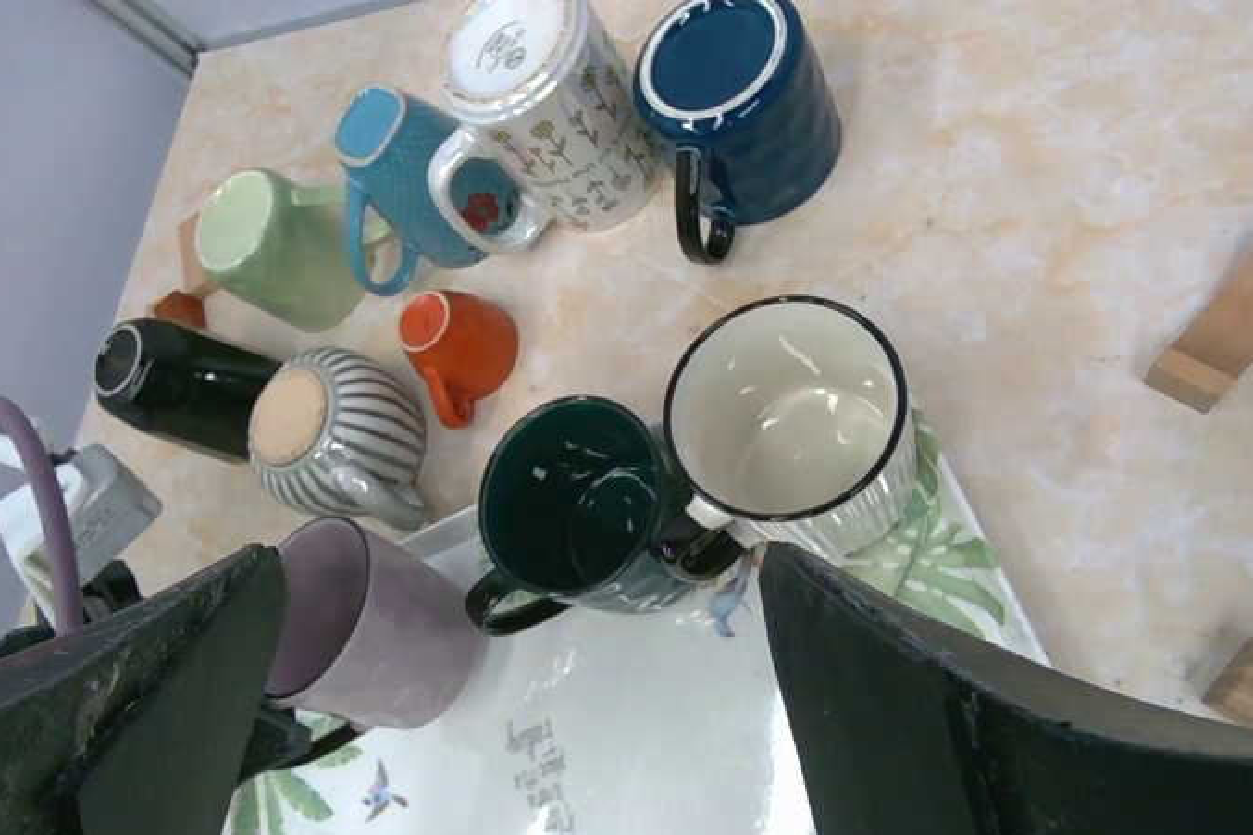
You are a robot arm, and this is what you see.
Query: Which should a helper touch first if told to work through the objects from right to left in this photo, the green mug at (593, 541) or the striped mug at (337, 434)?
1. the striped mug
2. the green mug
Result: 2
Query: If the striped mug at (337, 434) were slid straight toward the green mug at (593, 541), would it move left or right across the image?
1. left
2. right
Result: 2
